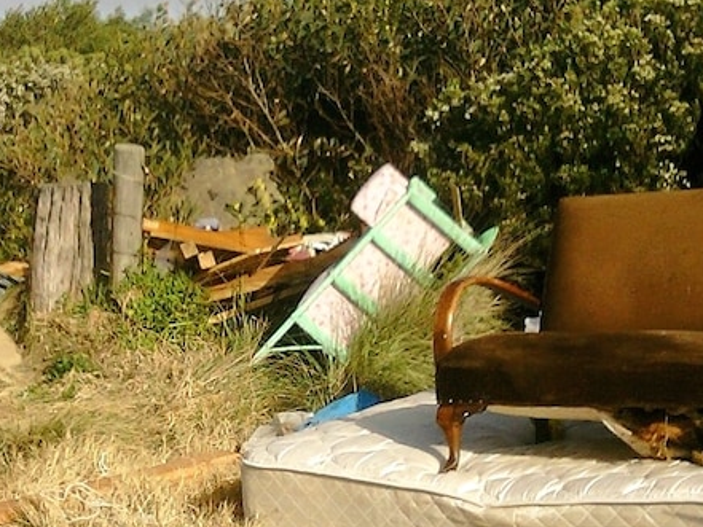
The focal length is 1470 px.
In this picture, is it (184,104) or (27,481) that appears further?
(184,104)

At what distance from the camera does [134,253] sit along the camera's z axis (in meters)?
8.38

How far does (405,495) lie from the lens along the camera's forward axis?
15.9ft

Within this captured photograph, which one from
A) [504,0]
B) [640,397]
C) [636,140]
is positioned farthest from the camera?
[504,0]

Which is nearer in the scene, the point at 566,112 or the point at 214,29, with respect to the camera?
the point at 566,112

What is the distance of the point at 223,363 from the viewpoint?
754 centimetres

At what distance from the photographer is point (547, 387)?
481cm

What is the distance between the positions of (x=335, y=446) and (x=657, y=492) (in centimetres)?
124

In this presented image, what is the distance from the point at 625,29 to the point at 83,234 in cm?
327

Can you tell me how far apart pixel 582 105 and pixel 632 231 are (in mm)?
2226

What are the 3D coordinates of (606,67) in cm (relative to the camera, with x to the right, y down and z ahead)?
(133, -103, 779)

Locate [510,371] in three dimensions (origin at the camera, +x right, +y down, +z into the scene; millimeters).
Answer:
(522, 356, 4875)

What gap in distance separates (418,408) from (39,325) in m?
3.30

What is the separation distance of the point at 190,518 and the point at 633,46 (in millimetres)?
3771

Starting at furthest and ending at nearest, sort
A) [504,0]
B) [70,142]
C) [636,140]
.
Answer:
[70,142] → [504,0] → [636,140]

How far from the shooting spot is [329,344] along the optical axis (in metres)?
7.31

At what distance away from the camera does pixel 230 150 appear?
10746mm

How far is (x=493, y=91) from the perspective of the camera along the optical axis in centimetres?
817

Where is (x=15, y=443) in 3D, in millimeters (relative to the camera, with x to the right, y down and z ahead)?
(-1520, 816, 6546)

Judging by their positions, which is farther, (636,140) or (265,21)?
(265,21)

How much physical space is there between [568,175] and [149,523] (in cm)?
347

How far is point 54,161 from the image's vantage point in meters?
10.8

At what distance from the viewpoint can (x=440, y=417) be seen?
497 cm
